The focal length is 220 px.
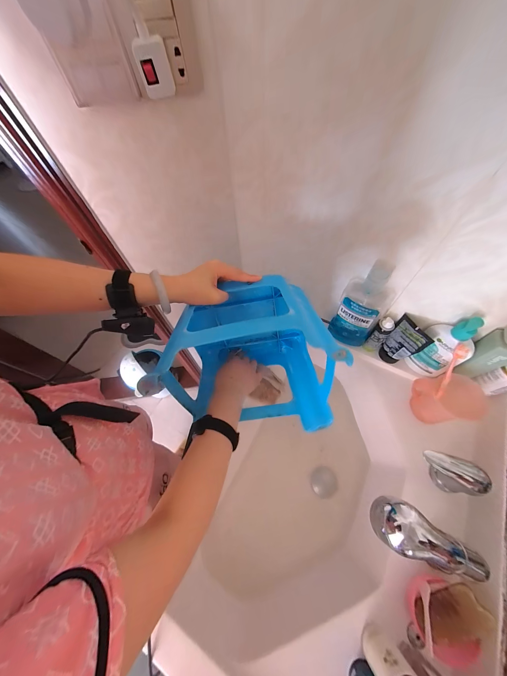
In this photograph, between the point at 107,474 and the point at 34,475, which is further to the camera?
the point at 107,474

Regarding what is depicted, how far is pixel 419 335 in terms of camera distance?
445 millimetres

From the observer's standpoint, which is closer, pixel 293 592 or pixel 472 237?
pixel 472 237

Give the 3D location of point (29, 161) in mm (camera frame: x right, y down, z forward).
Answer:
(-360, -284, 359)

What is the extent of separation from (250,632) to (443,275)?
0.667 m

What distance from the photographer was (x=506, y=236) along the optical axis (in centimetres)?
29.5

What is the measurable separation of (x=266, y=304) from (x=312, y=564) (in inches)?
20.32

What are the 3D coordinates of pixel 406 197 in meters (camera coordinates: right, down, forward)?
(0.218, -0.200, 0.319)

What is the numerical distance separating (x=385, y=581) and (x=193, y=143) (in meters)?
0.769

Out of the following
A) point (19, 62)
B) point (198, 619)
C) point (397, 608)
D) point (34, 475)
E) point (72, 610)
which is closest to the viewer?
point (72, 610)

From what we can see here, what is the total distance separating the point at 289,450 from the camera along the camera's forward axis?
59.9 cm

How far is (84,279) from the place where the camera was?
302 millimetres

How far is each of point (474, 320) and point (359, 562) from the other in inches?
18.81

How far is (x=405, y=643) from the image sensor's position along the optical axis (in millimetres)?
330

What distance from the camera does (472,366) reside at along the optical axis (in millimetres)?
428

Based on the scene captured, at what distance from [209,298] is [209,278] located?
31 millimetres

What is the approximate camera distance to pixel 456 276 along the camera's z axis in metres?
0.362

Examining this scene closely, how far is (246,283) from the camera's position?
0.383 meters

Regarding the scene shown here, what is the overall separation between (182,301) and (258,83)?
313 millimetres

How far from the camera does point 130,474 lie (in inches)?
15.12

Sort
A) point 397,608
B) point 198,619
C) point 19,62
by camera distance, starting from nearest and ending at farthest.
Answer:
point 19,62 → point 397,608 → point 198,619

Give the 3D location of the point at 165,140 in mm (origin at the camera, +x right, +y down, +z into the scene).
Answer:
(-133, -300, 338)

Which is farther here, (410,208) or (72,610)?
(410,208)
